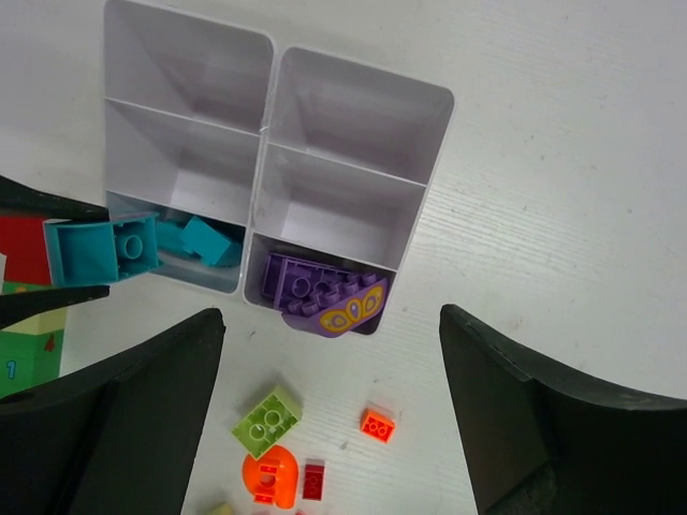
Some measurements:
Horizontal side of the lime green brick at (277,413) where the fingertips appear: right
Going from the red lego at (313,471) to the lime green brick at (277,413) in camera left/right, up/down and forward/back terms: 2.8 cm left, 5.1 cm up and 1.1 cm back.
